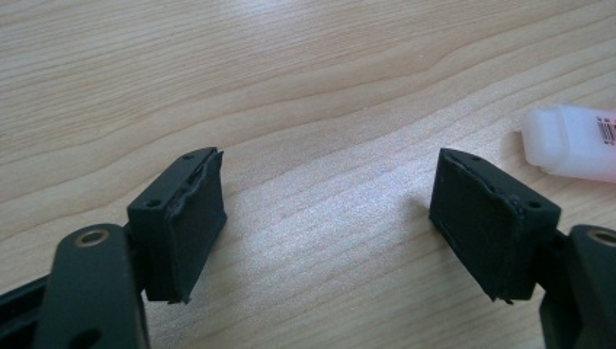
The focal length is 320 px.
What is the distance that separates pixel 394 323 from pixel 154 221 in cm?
7.3

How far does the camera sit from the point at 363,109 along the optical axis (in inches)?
4.94

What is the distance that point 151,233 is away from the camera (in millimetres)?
63

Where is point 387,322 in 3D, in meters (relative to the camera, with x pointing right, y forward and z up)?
(0.024, 0.094, -0.044)

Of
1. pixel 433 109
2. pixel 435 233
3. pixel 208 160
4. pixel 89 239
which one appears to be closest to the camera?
pixel 89 239

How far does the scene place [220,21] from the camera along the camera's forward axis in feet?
0.478

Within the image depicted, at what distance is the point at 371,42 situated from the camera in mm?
141

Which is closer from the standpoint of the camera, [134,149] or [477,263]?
[477,263]

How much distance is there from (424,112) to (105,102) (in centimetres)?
12.8

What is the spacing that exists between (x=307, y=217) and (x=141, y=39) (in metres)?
0.110

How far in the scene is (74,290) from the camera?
5.0 cm

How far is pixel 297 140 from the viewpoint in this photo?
4.70 inches

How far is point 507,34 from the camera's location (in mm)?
145

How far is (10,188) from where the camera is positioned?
0.110 metres

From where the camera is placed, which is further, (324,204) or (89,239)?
(324,204)

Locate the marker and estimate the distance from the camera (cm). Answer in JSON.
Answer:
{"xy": [574, 143], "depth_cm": 10.3}

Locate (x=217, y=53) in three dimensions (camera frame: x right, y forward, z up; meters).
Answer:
(-0.040, 0.137, 0.053)

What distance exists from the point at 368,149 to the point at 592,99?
98 mm
